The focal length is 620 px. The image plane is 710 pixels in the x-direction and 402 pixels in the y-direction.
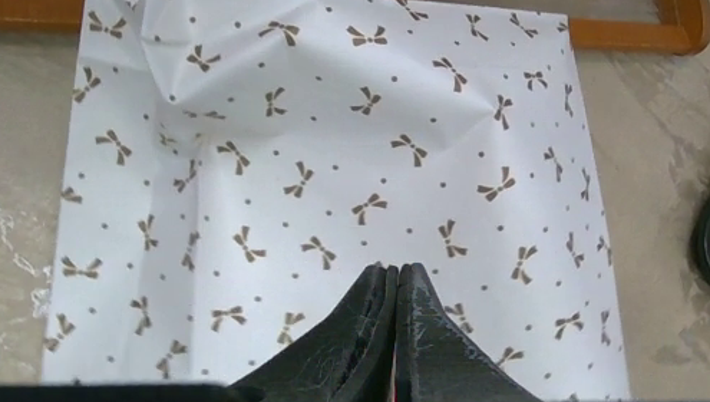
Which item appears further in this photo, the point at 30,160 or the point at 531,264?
the point at 30,160

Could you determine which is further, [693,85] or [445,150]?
[693,85]

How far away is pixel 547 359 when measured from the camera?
304mm

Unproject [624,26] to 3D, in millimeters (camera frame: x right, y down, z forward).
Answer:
(196, -127, 423)

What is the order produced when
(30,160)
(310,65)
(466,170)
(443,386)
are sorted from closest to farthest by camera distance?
(443,386), (310,65), (466,170), (30,160)

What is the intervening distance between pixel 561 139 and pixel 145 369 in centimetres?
23.0

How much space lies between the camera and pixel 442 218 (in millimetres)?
302

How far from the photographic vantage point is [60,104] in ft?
1.095

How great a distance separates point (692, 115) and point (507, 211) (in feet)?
0.837

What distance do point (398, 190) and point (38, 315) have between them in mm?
183

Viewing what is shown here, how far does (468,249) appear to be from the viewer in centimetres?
30.2

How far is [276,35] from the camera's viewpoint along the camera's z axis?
25.9 centimetres

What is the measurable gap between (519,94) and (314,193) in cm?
11.3

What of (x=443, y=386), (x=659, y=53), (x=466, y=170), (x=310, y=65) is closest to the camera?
(x=443, y=386)

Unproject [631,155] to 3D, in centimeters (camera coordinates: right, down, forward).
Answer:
(20.3, -3.3, 43.2)

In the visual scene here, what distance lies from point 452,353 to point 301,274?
20.9 cm

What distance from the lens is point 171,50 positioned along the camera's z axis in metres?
0.265

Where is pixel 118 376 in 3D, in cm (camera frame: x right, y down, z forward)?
(-10.7, 8.0, 30.0)

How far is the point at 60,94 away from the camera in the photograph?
0.335 metres

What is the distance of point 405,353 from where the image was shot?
90 mm

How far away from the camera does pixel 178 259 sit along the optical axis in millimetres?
297

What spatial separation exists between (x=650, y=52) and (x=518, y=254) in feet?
0.777

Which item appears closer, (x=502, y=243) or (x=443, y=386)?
(x=443, y=386)
